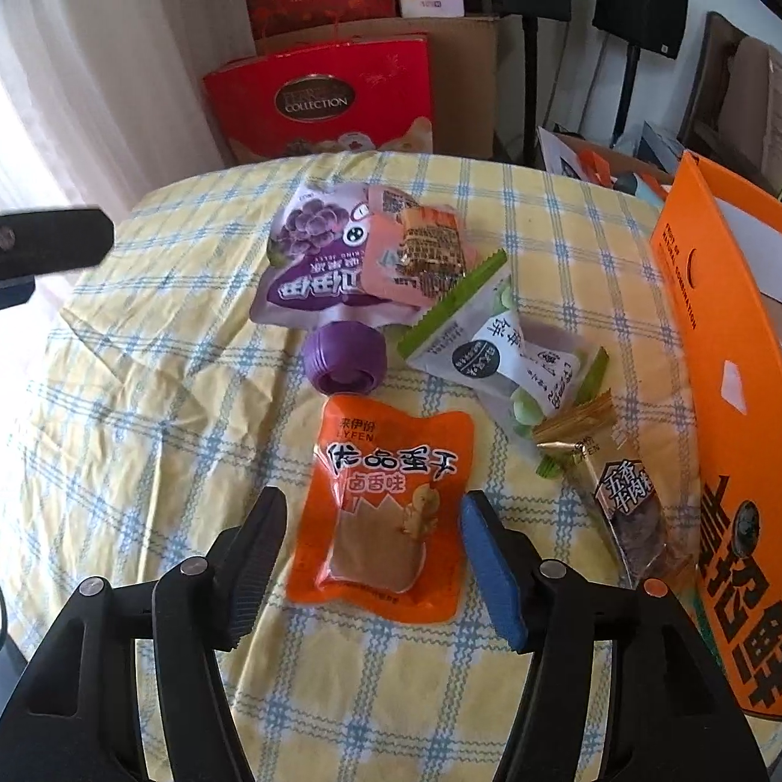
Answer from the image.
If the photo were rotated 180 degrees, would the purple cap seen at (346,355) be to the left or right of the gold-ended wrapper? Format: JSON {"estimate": "right"}
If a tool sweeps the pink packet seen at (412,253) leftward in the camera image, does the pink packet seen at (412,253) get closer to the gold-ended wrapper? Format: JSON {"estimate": "no"}
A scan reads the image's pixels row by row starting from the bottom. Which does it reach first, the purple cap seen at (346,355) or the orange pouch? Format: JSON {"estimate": "the orange pouch"}
